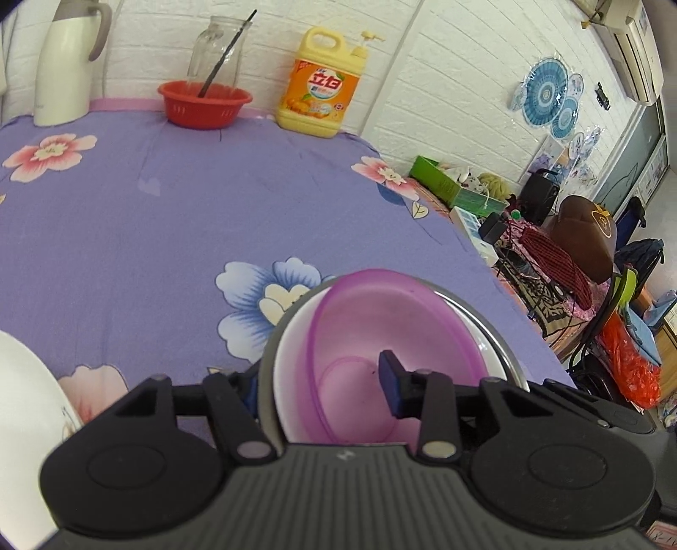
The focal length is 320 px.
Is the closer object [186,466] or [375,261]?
[186,466]

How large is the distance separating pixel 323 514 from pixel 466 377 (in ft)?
0.400

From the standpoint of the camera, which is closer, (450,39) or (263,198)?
(263,198)

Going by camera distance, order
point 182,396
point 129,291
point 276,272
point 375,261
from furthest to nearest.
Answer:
point 375,261
point 276,272
point 129,291
point 182,396

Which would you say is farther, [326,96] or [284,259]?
[326,96]

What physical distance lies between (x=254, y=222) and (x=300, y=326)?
0.738ft

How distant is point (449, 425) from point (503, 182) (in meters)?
1.025

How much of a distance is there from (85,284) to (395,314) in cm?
23.0

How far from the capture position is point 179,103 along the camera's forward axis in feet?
1.328

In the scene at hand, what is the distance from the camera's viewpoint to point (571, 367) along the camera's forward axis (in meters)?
0.941

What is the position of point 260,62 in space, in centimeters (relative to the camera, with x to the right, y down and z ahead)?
(-19.3, -47.8, 55.0)

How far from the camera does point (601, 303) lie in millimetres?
919

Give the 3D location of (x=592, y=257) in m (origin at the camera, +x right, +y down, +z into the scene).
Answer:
(0.997, -0.099, 1.008)

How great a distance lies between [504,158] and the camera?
3.516ft

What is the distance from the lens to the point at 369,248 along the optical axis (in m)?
0.366

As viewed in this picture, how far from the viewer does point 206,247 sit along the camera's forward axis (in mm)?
265

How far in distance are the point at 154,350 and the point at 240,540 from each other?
0.597ft

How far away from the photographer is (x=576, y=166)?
1.297 metres

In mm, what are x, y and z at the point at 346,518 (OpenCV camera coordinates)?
(0, 40, 42)

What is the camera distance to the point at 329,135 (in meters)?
0.638

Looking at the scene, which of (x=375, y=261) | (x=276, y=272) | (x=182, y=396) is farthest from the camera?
(x=375, y=261)

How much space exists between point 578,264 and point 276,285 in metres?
1.277

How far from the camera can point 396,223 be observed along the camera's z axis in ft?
1.443
